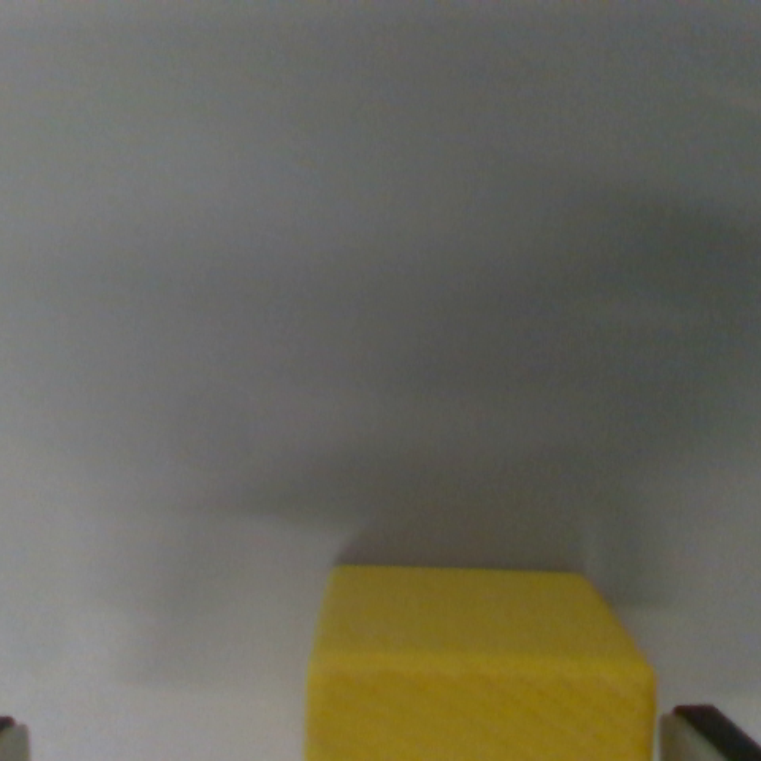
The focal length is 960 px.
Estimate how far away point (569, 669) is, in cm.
12.1
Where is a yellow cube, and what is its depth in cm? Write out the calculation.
Position in the image: (443, 665)
Opposite edges: (311, 663), (646, 663)
Apparent size = 646 - 311 = 335 px
True size ≈ 4.2 cm
Depth = focal length · true size / apparent size = 960 · 4.2 / 335 = 12.0 cm
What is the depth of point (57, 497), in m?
0.164
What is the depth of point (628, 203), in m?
0.157
